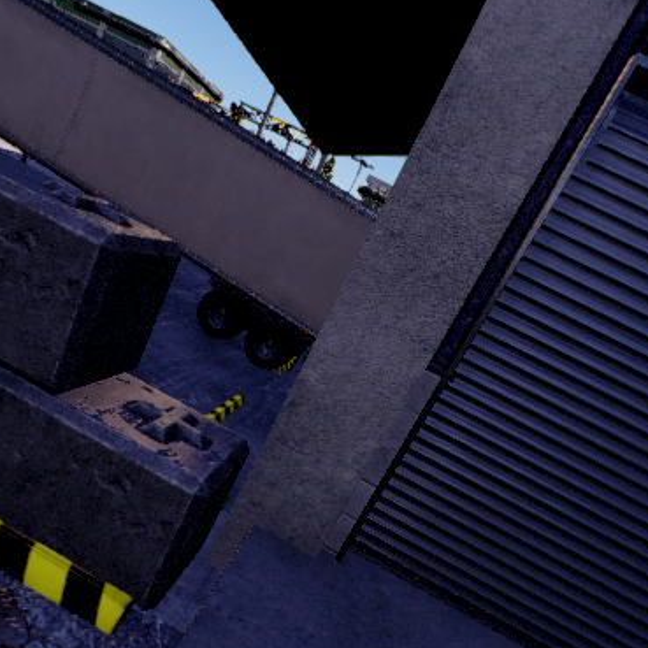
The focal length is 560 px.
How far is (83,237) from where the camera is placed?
2.94 meters

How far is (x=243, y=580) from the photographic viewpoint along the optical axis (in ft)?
10.2

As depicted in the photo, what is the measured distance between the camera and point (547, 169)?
3.56 metres

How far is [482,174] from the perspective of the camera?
343 cm

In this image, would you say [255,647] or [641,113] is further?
[641,113]

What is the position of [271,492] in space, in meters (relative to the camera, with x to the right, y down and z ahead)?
(-0.37, 1.18, 3.75)

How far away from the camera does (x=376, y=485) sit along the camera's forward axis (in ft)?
12.6

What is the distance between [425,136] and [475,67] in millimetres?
409

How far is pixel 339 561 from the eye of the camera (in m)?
3.83

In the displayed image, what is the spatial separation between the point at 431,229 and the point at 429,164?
0.36 meters

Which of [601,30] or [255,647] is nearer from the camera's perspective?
[255,647]

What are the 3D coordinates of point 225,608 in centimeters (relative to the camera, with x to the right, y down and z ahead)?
(-54, 155, 282)

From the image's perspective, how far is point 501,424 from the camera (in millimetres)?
3873

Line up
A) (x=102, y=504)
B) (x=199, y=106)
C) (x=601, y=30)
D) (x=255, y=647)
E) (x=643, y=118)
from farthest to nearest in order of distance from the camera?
1. (x=199, y=106)
2. (x=643, y=118)
3. (x=601, y=30)
4. (x=102, y=504)
5. (x=255, y=647)

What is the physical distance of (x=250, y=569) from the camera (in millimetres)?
3253

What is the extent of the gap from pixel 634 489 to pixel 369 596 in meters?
1.90

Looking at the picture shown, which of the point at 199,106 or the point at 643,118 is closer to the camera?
the point at 643,118

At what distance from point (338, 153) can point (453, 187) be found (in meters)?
24.5

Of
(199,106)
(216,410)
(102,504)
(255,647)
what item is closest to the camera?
(255,647)

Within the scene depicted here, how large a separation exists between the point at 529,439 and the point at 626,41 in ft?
7.66

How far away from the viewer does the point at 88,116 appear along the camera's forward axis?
40.9ft

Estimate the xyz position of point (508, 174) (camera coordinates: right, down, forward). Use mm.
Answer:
(1012, -796, 3409)

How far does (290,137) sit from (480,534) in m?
50.2
